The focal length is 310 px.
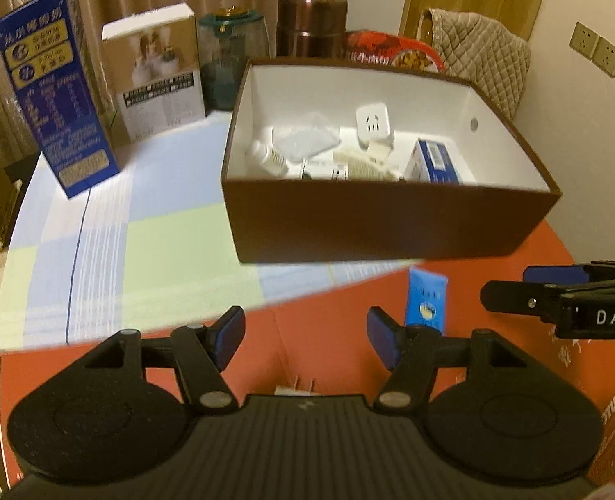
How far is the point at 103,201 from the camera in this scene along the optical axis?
0.34 m

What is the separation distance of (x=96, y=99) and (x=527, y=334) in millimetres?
585

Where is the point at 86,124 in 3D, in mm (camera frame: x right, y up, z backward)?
(-272, 151, -279)

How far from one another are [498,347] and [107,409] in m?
0.11

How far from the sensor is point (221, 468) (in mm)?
42

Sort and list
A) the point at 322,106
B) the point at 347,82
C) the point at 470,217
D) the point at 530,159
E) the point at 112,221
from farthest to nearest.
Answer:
1. the point at 322,106
2. the point at 347,82
3. the point at 112,221
4. the point at 530,159
5. the point at 470,217

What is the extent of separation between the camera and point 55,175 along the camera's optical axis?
29.1cm

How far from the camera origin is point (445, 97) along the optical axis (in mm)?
392

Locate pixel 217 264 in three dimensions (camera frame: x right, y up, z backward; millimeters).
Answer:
(-91, -15, -302)

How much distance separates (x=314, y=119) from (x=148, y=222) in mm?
276

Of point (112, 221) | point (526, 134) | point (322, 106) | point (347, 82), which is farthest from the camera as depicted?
point (526, 134)

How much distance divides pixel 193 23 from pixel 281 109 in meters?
0.18

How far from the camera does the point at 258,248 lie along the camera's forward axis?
280 mm

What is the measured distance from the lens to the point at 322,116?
42.3cm

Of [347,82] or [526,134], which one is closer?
[347,82]

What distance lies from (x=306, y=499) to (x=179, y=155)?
43.4cm

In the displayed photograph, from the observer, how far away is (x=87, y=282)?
0.27m

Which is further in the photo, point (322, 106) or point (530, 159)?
point (322, 106)

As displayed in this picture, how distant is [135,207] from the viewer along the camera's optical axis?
0.34m

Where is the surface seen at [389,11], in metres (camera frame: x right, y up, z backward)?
(0.186, 0.530, -0.512)

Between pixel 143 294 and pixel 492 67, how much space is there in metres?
0.87

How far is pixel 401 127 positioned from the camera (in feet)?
1.45

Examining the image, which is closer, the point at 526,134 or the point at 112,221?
the point at 112,221
